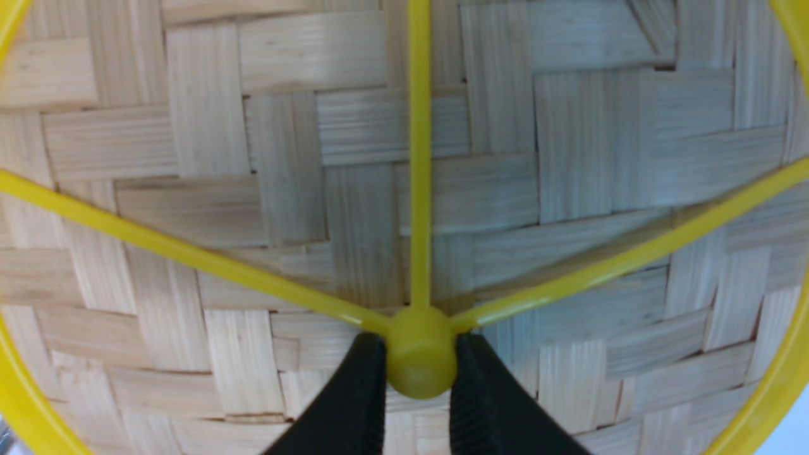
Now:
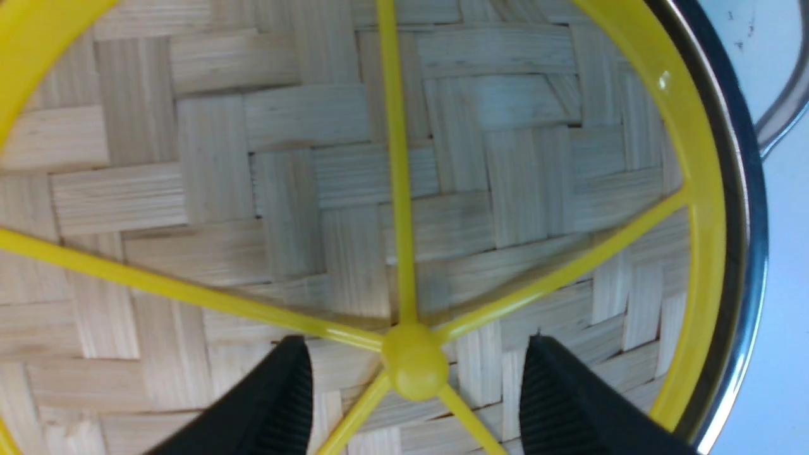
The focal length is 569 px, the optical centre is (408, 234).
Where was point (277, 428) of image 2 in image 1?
on the gripper
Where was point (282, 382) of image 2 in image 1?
on the gripper
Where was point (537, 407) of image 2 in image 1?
on the gripper
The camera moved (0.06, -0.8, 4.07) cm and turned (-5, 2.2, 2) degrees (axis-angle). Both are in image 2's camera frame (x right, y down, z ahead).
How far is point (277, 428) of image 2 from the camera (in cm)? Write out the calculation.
Match in image 1: it moves with the camera, so can't triangulate
Depth ~ 9.1 cm
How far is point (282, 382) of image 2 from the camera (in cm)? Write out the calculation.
Match in image 1: it moves with the camera, so can't triangulate
Depth ~ 9.4 cm
